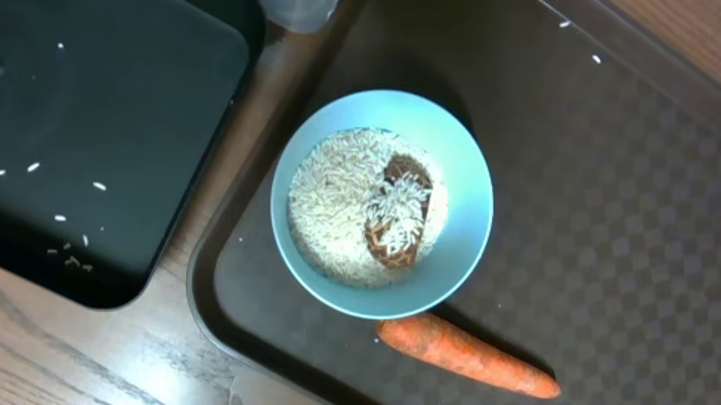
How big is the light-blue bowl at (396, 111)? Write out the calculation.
Real size ≈ 12.2 cm
Edges: (381, 90), (381, 318)
Size in pixels = 318 - 90 = 228 px
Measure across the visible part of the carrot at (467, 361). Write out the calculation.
Real size ≈ 2.3 cm
Edges: (462, 375), (476, 339)
Size in pixels = sqrt((476 - 462)^2 + (375 - 339)^2) = 39 px
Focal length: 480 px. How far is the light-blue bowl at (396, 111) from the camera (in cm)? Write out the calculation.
Depth = focal length * real size / size in pixels = 480 * 12.2 / 228 = 25.7 cm
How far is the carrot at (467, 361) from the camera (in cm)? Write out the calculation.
Depth = focal length * real size / size in pixels = 480 * 2.3 / 39 = 28.3 cm
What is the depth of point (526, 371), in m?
0.302
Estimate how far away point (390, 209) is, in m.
0.272
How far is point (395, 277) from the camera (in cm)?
28.8
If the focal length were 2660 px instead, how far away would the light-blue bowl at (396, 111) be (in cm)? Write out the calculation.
Depth = focal length * real size / size in pixels = 2660 * 12.2 / 228 = 142.3 cm
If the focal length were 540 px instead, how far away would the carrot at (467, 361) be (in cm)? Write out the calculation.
Depth = focal length * real size / size in pixels = 540 * 2.3 / 39 = 31.8 cm
